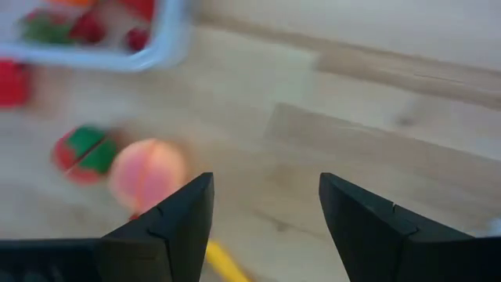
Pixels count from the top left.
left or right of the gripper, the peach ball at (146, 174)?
Going by the photo, left.
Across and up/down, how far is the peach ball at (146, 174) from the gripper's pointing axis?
Go 0.078 meters left and 0.025 meters down.
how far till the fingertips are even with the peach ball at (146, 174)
Approx. 0.054 meters.
